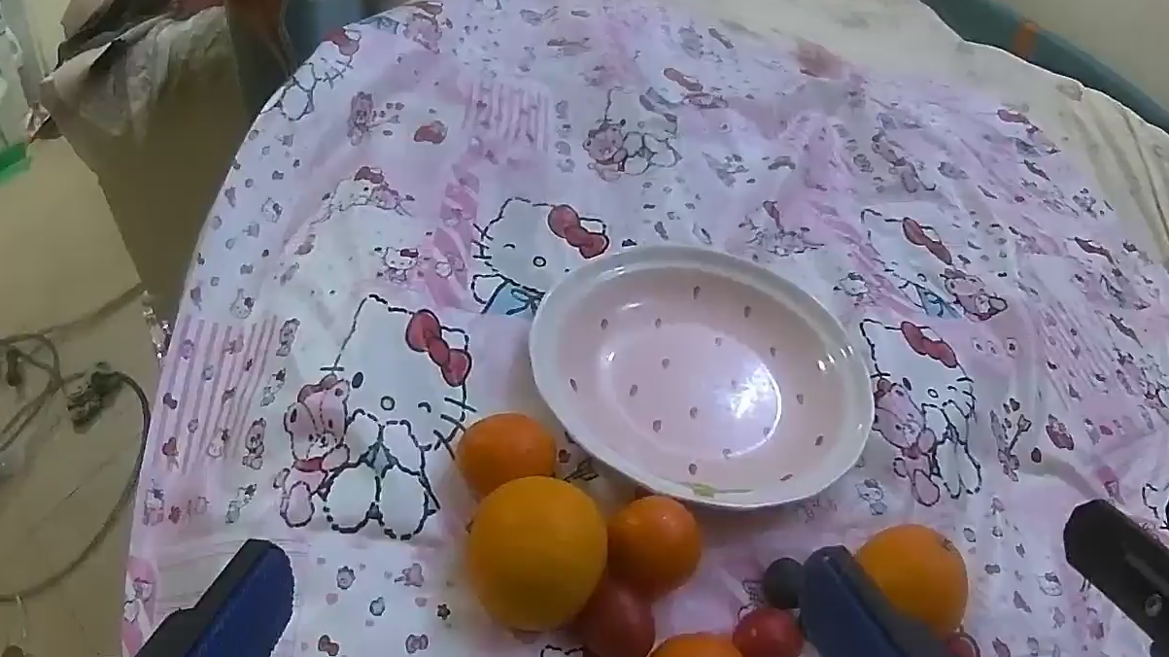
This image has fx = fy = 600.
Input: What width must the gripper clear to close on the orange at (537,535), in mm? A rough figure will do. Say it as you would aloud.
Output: fifty-two millimetres
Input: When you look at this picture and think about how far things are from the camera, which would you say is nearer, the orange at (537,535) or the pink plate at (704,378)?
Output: the orange
